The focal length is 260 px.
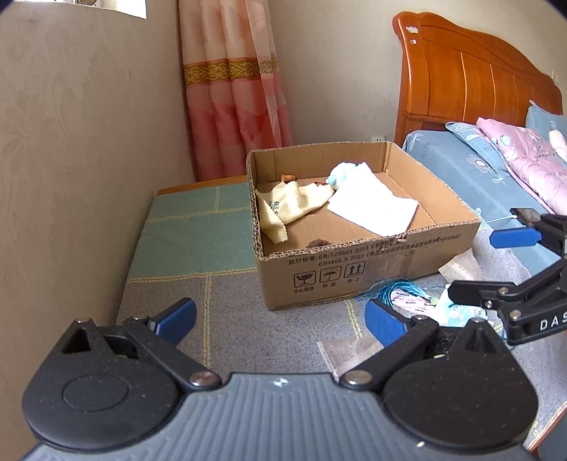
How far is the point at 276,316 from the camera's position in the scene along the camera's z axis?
25.5 cm

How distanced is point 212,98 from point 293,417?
0.821m

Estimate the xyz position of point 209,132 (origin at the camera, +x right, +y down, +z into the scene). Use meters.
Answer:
(-0.221, -0.330, 0.753)

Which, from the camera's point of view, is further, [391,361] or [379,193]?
[379,193]

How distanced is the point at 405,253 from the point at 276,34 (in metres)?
1.121

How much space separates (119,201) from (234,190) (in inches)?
7.64

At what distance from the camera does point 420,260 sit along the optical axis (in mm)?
250

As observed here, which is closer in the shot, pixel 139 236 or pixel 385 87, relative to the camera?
pixel 139 236

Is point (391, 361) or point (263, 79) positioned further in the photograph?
point (263, 79)

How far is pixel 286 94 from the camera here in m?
1.074

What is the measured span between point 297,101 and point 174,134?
2.319ft

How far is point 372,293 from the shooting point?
268mm

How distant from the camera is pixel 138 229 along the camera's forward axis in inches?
14.80

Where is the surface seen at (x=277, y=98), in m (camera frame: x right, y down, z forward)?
(-0.011, -0.497, 0.848)

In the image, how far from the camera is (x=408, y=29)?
81.1cm

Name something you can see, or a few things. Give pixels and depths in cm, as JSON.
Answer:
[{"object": "grey mat", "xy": [247, 319], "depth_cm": 25.4}]

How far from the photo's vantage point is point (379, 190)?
354mm

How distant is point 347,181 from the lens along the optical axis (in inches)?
14.03
